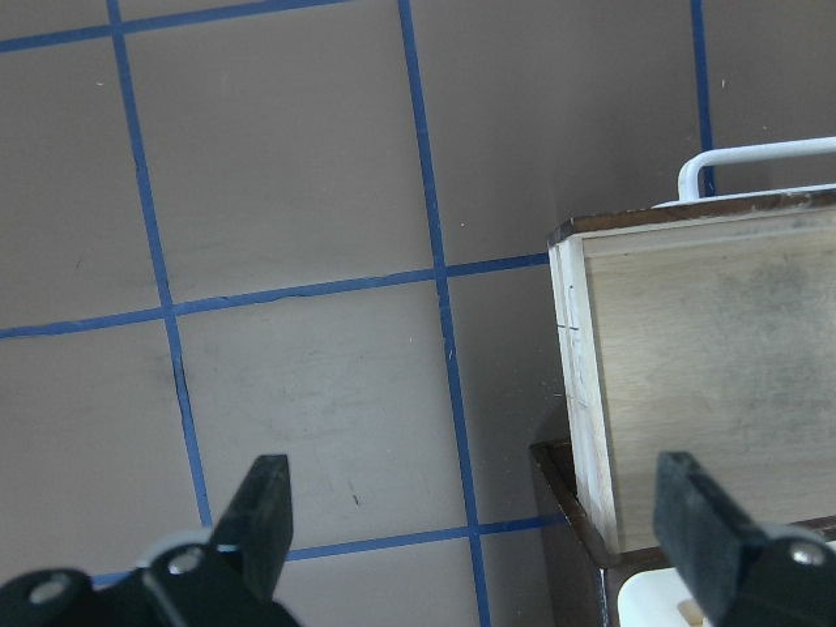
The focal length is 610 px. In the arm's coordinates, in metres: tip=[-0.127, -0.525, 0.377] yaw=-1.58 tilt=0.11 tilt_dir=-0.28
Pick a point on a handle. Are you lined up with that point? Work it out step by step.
Handle: pixel (729, 153)
Spot straight below the gripper: (438, 312)
Gap right in the picture ≈ 0.179 m
Gap up in the picture ≈ 0.113 m
Picture right, in the arm's axes = (cos(yaw), sin(yaw)) = (cos(-1.58), sin(-1.58)) = (-0.009, -1.000)
Picture up, in the arm's axes = (-sin(yaw), cos(yaw)) = (1.000, -0.009)
Move = gap right * picture right + gap up * picture up = 0.179 * (-0.009, -1.000) + 0.113 * (1.000, -0.009) = (0.111, -0.180) m
Target = tip + move = (-0.127, -0.525) + (0.111, -0.180) = (-0.016, -0.705) m
Length of the move = sqrt(0.111^2 + (-0.180)^2) = 0.211 m
Lined up (within 0.02 m)? 0.211 >= 0.02, so no
